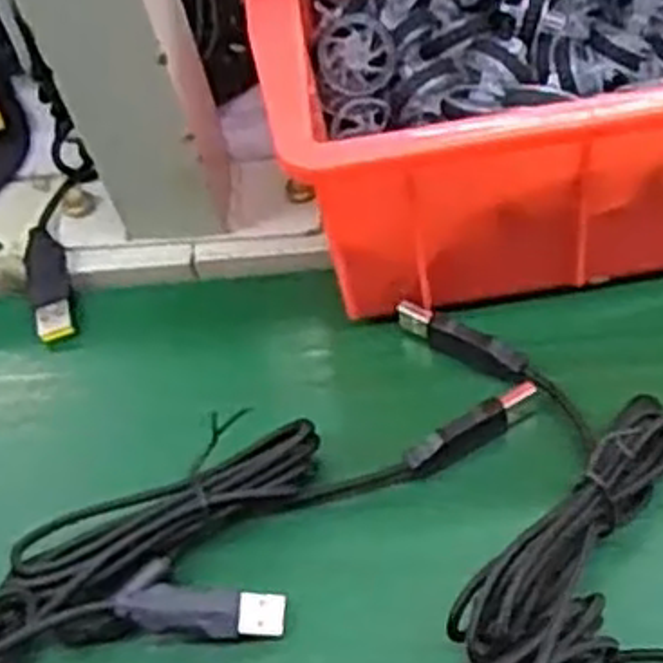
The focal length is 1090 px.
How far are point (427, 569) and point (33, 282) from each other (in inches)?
7.11

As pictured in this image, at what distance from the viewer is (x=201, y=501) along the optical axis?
0.33 m

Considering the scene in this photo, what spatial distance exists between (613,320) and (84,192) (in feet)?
0.67

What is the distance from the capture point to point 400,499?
1.131ft

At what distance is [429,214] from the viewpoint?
1.131ft

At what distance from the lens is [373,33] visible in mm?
386

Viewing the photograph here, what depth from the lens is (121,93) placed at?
360 millimetres

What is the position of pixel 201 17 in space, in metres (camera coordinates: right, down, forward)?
(-0.047, -0.115, 0.431)

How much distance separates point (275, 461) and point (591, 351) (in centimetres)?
11.2

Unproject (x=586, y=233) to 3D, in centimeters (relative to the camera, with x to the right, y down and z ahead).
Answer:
(8.4, -3.2, 35.6)

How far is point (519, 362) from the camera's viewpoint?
0.35m

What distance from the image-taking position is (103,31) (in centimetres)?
34.3

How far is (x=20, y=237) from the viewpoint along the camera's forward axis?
1.405 feet

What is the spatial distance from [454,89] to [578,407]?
0.11m

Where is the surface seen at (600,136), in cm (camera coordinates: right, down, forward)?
(8.1, -5.8, 32.6)

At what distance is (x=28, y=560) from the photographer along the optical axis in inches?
13.17

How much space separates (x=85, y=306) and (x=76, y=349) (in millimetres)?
17
